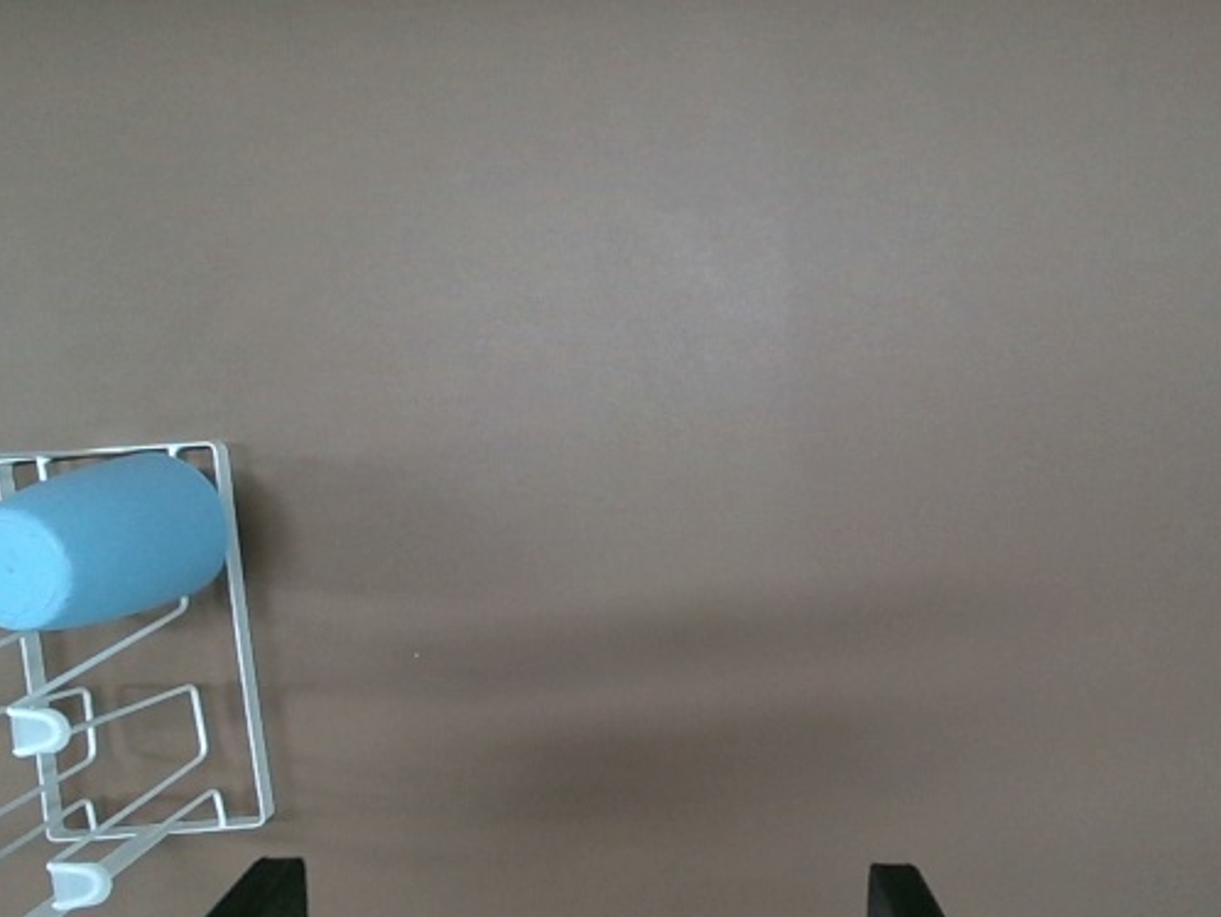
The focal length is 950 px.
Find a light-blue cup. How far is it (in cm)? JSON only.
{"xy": [109, 540], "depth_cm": 42.4}
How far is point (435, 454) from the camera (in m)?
0.535
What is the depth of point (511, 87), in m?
0.514
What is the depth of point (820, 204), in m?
0.515
